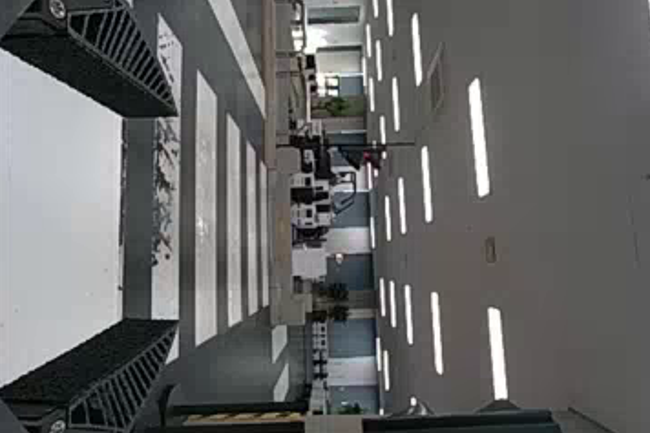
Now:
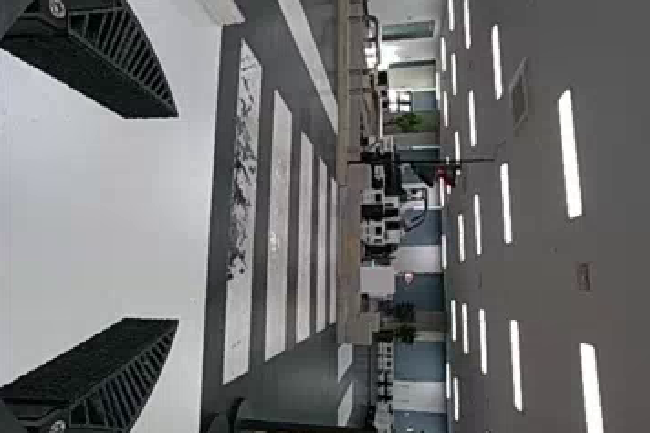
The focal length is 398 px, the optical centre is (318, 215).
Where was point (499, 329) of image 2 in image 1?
[422, 302]
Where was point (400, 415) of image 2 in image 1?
[335, 390]
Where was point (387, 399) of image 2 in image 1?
[323, 376]
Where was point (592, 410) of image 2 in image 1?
[498, 365]
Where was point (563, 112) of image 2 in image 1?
[473, 98]
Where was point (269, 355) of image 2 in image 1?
[200, 340]
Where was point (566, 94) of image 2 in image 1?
[476, 81]
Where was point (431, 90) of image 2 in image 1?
[358, 75]
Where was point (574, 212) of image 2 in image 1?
[482, 191]
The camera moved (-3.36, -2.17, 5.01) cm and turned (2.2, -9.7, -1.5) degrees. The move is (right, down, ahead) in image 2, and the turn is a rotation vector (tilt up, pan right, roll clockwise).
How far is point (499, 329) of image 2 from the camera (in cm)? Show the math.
Same point in image 1: (422, 302)
Lens distortion: small
Without the rotation = (422, 302) rotated by (-2.2, 9.7, 1.5) degrees = (497, 328)
Disparity in x = 497 − 499 = -2 px, too small to triangulate
Depth ≈ 680.4 cm
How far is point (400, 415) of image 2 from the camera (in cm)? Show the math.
Same point in image 1: (335, 390)
Lens distortion: small
Without the rotation = (335, 390) rotated by (-2.2, 9.7, 1.5) degrees = (400, 414)
Disparity in y = 414 − 415 = -1 px, too small to triangulate
Depth ≈ 1464.9 cm
